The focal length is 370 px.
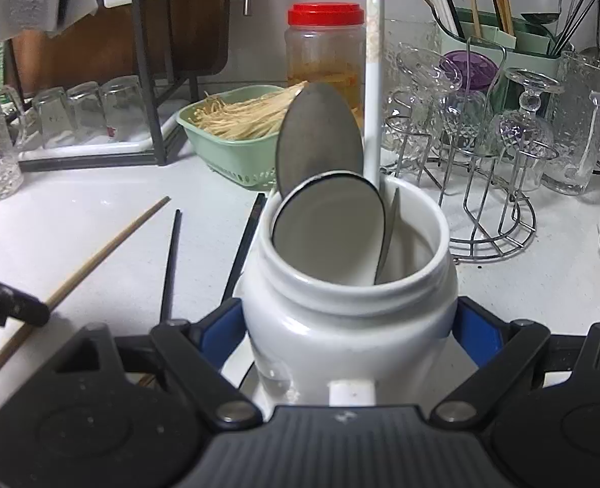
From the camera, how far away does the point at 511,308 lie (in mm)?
241

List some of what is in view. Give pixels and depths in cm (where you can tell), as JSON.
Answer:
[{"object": "white mug", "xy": [349, 305], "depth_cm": 9.2}, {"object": "tall white chopstick", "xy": [372, 51]}]

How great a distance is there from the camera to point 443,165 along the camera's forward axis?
35.6 cm

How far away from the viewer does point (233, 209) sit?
34.4 centimetres

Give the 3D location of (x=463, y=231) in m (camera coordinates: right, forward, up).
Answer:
(0.143, 0.307, 0.010)

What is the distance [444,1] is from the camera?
31.7 cm

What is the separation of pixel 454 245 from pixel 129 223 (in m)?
0.30

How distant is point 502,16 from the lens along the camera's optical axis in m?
0.34

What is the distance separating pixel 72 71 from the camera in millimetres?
422

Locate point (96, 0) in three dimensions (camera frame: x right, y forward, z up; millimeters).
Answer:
(-242, 310, 263)

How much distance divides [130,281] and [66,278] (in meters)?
0.07

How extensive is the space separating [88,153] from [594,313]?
1.842ft

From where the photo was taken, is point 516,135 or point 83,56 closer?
point 516,135

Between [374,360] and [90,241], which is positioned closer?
[374,360]

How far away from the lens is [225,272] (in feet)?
0.93

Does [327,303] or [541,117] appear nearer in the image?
[327,303]

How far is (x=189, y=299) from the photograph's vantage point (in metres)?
0.26

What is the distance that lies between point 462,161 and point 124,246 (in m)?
0.34
